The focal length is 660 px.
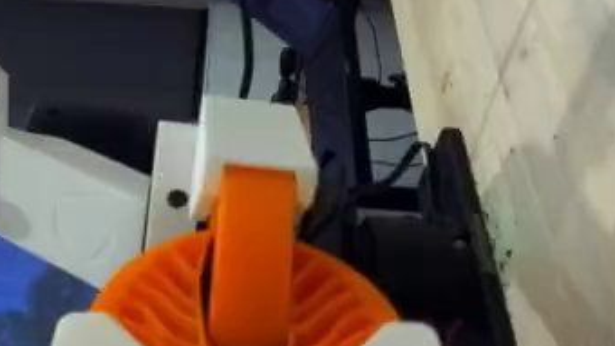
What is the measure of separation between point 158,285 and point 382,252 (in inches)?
10.17

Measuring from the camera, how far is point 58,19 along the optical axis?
2.901m

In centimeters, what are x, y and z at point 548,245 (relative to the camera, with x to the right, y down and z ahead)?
(11.5, 3.5, 33.3)

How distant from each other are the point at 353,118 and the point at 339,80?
7.4cm

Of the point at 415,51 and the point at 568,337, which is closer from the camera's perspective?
the point at 568,337

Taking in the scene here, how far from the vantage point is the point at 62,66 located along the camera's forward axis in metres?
2.751

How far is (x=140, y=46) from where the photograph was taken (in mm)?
2885

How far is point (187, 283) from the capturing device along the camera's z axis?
13.7 centimetres

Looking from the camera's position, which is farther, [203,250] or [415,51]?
[415,51]

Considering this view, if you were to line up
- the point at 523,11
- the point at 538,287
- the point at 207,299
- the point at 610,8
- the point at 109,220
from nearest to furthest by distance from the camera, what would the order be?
the point at 207,299 < the point at 109,220 < the point at 610,8 < the point at 538,287 < the point at 523,11

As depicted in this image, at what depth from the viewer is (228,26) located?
9.996 ft

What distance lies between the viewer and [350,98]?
2.717ft

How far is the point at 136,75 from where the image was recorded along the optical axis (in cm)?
279.2

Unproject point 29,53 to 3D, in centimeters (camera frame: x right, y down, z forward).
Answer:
(-119.4, -51.7, 276.3)

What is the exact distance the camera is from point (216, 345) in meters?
0.124

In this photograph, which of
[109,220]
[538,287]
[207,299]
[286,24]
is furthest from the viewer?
[286,24]

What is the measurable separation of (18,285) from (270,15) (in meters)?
1.600

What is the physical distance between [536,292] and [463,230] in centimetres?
7.2

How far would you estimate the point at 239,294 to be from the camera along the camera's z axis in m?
0.127

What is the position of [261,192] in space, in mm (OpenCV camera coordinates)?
(-10, 4, 139)

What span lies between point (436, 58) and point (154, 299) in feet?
1.378

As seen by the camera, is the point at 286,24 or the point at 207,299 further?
the point at 286,24

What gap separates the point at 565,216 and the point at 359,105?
20.46 inches
